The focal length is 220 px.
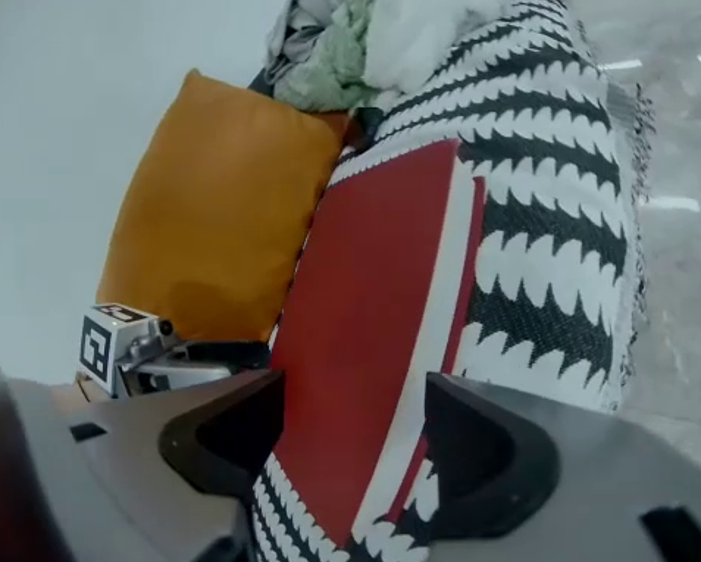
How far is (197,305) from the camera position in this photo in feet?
1.111

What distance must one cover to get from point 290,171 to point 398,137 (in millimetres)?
216

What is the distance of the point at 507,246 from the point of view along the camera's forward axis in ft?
0.411

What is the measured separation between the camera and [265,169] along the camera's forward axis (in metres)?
0.355

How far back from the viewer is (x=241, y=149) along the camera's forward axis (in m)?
0.331

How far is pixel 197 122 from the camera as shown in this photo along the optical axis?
0.960ft

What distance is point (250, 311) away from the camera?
1.255 ft

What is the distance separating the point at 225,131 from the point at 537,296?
1.555 feet

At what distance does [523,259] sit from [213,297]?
1.364ft

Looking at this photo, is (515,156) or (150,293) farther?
(150,293)

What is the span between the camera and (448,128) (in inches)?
7.32

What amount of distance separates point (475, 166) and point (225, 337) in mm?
444

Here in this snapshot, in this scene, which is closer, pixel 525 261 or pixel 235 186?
pixel 525 261

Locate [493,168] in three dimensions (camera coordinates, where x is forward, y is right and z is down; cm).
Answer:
(14.4, 11.2, -8.7)

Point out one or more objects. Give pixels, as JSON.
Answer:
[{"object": "book", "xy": [376, 306]}]

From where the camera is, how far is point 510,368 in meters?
0.106

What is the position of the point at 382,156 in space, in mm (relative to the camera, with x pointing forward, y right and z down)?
(265, 43, -164)

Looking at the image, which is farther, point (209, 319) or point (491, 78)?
point (209, 319)
